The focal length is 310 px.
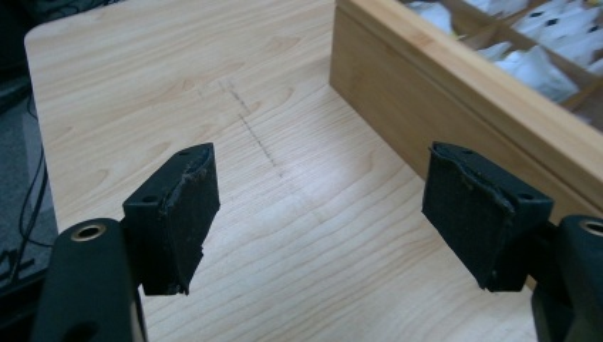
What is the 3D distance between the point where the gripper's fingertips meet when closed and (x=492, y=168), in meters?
0.05

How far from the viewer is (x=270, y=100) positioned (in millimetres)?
274

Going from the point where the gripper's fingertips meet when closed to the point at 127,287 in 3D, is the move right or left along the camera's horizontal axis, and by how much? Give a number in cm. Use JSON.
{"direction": "left", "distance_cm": 3.6}

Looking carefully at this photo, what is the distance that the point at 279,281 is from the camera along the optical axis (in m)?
0.19

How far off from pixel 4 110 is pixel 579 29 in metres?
1.55

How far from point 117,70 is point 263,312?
0.27m

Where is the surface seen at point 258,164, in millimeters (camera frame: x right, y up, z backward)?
(-33, 5, -236)

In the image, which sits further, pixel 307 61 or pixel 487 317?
pixel 307 61

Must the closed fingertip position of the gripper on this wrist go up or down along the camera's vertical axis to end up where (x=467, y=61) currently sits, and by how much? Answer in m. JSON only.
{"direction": "up", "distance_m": 0.056}

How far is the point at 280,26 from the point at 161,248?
31.9 centimetres

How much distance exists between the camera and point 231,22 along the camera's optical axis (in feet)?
1.13

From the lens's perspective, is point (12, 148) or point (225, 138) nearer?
point (225, 138)

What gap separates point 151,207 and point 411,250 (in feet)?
0.56

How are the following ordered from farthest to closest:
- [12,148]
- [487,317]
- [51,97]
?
[12,148]
[51,97]
[487,317]

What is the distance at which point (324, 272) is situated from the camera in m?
0.19

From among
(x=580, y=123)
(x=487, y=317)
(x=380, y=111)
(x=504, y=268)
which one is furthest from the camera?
(x=380, y=111)

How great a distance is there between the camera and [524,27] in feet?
0.67

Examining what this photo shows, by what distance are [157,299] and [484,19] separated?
0.932 ft

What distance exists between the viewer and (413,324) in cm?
17.5

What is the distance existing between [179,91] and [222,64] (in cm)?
5.1

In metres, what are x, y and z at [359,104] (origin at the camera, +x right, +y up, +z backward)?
(0.047, 0.055, -0.255)

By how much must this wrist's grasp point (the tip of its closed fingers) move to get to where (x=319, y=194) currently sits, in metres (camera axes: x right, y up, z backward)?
(0.008, -0.021, -0.114)

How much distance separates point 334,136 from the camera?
0.25 m

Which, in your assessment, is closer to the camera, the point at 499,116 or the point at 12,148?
the point at 499,116

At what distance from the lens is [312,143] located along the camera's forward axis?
9.71 inches

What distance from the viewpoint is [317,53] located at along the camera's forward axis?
0.31m

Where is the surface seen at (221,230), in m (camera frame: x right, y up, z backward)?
(-0.054, -0.039, -0.207)
